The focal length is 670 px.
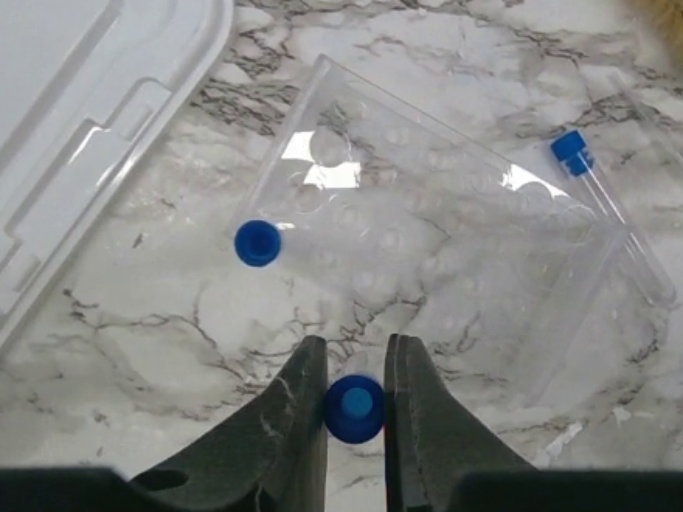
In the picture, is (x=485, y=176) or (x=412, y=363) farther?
(x=485, y=176)

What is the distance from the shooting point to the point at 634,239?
0.909ft

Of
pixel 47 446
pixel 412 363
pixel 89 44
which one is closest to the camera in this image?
pixel 412 363

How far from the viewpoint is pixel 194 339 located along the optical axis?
0.930 ft

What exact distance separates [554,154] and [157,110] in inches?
6.32

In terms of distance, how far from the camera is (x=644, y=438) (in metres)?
0.280

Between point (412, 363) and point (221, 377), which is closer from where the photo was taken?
point (412, 363)

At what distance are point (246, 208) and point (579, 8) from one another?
6.39 inches

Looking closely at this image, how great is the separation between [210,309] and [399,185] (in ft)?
0.307

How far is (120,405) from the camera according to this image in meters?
0.285

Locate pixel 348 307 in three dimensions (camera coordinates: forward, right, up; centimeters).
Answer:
(28.1, 0.4, -2.2)

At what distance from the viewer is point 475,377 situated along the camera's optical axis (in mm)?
281

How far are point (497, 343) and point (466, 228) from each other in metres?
0.050

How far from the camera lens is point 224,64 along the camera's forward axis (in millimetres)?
280

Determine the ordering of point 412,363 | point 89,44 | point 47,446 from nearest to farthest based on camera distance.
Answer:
point 412,363 → point 89,44 → point 47,446

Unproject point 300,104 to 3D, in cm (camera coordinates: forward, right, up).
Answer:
(27.8, -1.6, 6.2)

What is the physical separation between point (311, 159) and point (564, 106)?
0.355 ft

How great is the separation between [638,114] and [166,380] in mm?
228

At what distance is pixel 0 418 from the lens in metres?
0.287

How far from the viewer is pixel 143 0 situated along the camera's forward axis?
0.267 m

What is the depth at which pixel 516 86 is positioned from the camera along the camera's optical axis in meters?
0.277

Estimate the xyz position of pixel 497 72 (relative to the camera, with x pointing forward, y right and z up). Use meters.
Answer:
(0.277, 0.065, 0.077)
